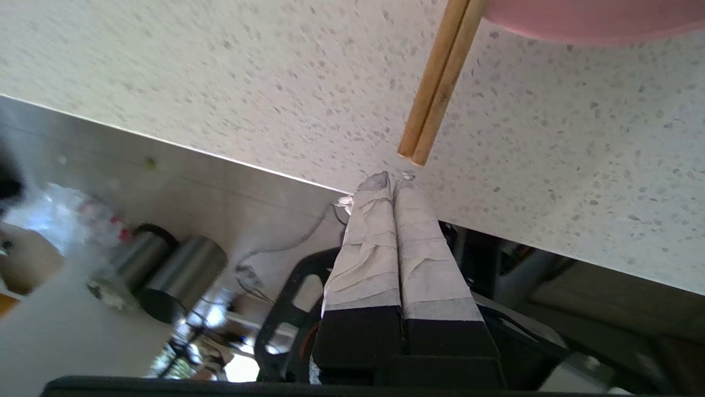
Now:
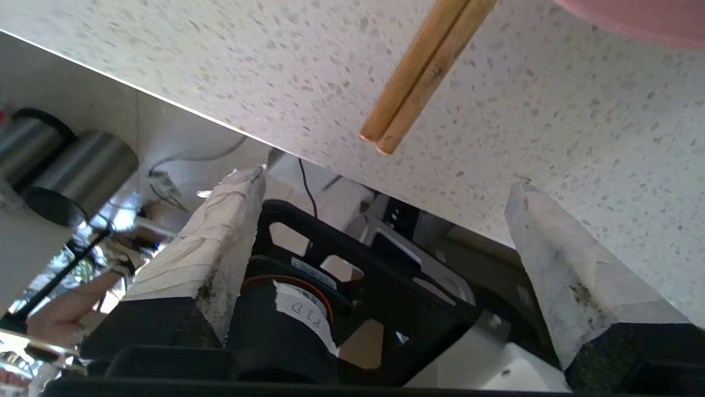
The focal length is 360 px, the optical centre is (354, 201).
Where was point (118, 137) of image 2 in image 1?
[211, 238]
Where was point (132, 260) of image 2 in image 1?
[223, 355]
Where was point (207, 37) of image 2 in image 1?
[286, 115]
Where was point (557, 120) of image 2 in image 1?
[567, 126]
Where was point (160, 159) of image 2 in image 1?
[245, 254]
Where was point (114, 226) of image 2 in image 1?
[208, 322]
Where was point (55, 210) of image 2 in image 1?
[161, 309]
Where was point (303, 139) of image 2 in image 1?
[361, 181]
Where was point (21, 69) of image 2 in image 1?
[142, 193]
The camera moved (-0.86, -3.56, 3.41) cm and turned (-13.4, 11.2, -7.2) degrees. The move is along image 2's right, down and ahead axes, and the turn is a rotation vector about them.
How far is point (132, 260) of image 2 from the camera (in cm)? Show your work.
Match in image 1: (223, 355)
Lens distortion: small
Corrected for the turn = (223, 355) rotated by (13.4, -11.2, 7.2) degrees = (134, 251)
Disparity in y = 251 − 260 = -9 px, too small to triangulate
Estimated depth ≈ 173.4 cm
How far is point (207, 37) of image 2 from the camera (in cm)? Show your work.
Match in image 1: (286, 115)
Lens distortion: small
Corrected for the turn = (286, 115) rotated by (13.4, -11.2, 7.2) degrees = (218, -4)
Disparity in y = -4 − 37 = -41 px
Pixels from centre = -4 − 201 = -205 px
Depth = (focal length × move down − pixels from centre × move ahead) ÷ disparity = (360 × (-3.56) − (-205) × 3.41) ÷ (-41) = (-1281.6 − (-699.05)) ÷ (-41) = -582.55 ÷ (-41) = 14.2 cm
